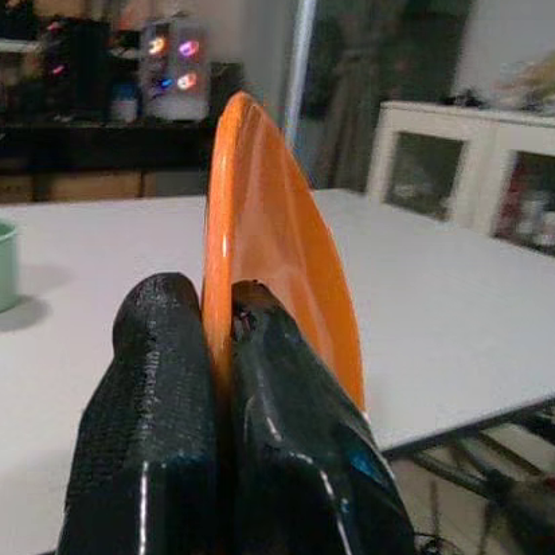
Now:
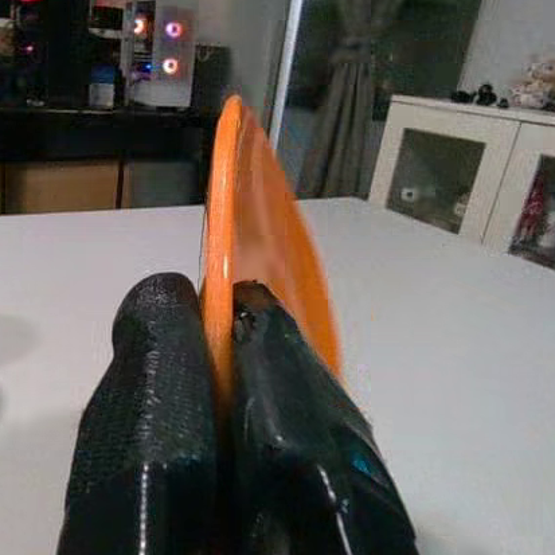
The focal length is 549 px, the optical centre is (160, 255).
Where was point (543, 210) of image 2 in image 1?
[520, 200]
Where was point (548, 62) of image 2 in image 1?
[528, 67]
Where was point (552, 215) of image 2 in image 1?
[528, 204]
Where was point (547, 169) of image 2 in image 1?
[524, 163]
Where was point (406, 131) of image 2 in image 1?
[398, 132]
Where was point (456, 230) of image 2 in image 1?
[446, 220]
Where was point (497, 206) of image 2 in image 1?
[481, 195]
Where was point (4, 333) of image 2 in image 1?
[50, 276]
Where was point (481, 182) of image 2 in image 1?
[466, 174]
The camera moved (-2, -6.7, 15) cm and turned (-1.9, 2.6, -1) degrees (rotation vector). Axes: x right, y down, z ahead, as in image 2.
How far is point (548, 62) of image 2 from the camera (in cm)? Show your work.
In image 1: (528, 67)
Lens distortion: small
With the camera's turn undone = (528, 67) rotated by (1.9, -2.6, 1) degrees = (500, 58)
Parallax in x = 500 − 548 = -48 px
Pixels from centre = 500 − 160 = 340 px
Depth = (focal length × move right − pixels from centre × move ahead) / parallax = (549 × (-2) − 340 × 15) / (-48) = (-1098 − 5100) / (-48) = -6198 / (-48) = 129.1 cm
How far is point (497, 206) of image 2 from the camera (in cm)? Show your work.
In image 1: (481, 195)
Lens distortion: small
With the camera's turn undone = (481, 195) rotated by (1.9, -2.6, 1) degrees = (451, 184)
Parallax in x = 451 − 497 = -46 px
Pixels from centre = 451 − 160 = 291 px
Depth = (focal length × move right − pixels from centre × move ahead) / parallax = (549 × (-2) − 291 × 15) / (-46) = (-1098 − 4365) / (-46) = -5463 / (-46) = 118.8 cm
